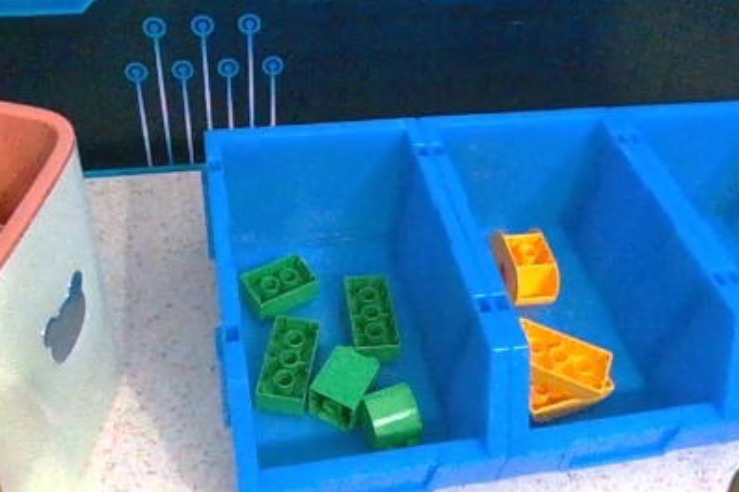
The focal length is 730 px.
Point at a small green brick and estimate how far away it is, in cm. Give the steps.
Position in the image: (347, 375)
Endpoints: (326, 419), (358, 354)
Apparent span = √((358 − 326)² + (419 − 354)²) = 72 px
Actual span ≈ 4.7 cm
Distance = focal length × actual span ÷ apparent span = 730 × 4.7 ÷ 72 = 47.7 cm
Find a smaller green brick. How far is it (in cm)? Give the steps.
Position in the image: (282, 390)
Endpoints: (264, 361), (311, 370)
Apparent span = √((311 − 264)² + (370 − 361)²) = 48 px
Actual span ≈ 3.2 cm
Distance = focal length × actual span ÷ apparent span = 730 × 3.2 ÷ 48 = 48.7 cm
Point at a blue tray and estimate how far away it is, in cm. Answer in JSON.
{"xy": [687, 278], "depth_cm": 46.0}
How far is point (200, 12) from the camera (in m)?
0.561
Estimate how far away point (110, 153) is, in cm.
64.0
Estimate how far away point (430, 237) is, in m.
0.486
